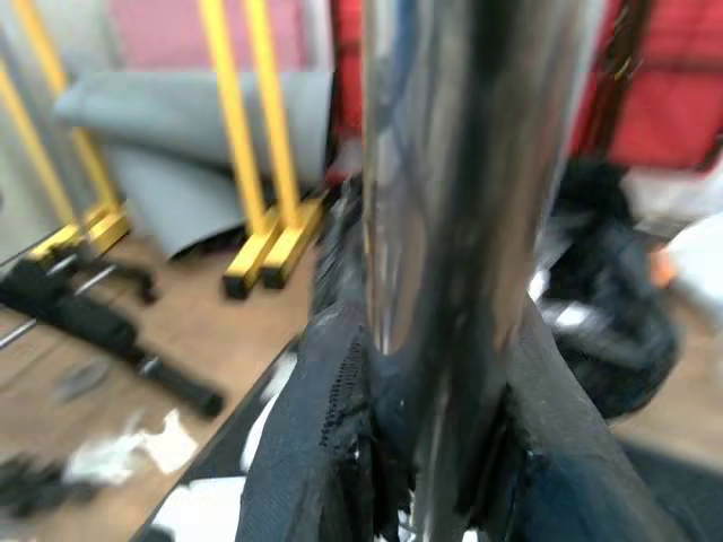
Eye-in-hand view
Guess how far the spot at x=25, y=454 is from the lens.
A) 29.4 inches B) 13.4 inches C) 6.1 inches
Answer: A
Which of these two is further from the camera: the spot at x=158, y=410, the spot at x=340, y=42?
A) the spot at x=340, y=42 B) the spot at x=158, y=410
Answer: A
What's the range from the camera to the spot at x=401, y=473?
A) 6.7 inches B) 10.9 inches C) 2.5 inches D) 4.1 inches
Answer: C
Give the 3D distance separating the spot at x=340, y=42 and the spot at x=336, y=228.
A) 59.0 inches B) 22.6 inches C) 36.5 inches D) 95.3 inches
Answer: B
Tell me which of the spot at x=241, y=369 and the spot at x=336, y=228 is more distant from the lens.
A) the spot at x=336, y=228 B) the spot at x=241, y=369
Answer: B
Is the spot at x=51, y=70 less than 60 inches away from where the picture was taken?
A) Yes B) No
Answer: A
